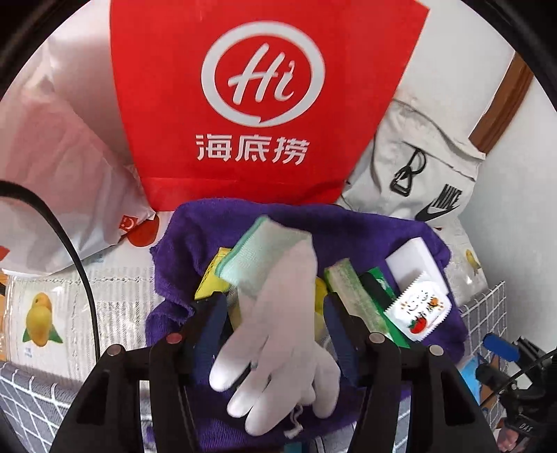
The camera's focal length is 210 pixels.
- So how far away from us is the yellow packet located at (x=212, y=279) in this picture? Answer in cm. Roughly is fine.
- 16 centimeters
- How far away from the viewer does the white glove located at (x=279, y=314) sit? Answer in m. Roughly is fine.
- 0.13 meters
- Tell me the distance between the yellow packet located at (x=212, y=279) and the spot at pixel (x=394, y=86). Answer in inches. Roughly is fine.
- 9 inches
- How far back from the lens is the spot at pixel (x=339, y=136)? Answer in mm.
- 168 millimeters
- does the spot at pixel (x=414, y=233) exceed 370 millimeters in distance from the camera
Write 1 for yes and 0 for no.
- 0
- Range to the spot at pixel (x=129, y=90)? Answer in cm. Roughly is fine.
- 10 centimeters
